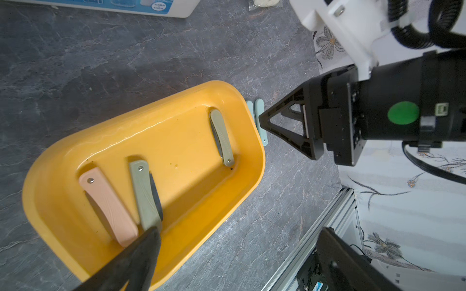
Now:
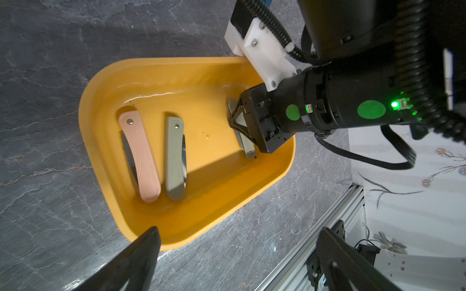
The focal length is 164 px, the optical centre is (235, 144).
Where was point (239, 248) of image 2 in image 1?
[222, 277]
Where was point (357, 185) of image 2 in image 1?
[348, 188]
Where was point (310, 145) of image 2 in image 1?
[291, 161]
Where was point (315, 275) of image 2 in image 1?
[306, 288]
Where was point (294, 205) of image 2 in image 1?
[278, 222]
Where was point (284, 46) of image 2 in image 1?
moved
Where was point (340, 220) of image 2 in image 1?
[330, 227]
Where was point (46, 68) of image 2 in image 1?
[4, 148]
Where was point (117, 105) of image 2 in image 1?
[80, 168]
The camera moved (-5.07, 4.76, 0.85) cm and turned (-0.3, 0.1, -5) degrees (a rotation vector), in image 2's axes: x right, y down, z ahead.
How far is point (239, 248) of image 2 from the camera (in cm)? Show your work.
Match in image 1: (222, 277)
Lens distortion: small, but non-square pixels can throw off triangulation
Depth ≈ 28.5 cm
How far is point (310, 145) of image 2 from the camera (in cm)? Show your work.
Match in image 1: (291, 161)
Lens distortion: small
Corrected for the turn = (291, 161) rotated by (0.3, -0.1, 5) degrees = (289, 165)
Shift in x = 289 - 310 = -21 px
Pixels from centre = 289 - 235 = 54 px
Depth = (focal length · move right - pixels from centre · move ahead) / shift = (164 · (-5.07) - 54 · 0.85) / (-21) = (-831.48 - 45.9) / (-21) = -877.38 / (-21) = 41.8 cm
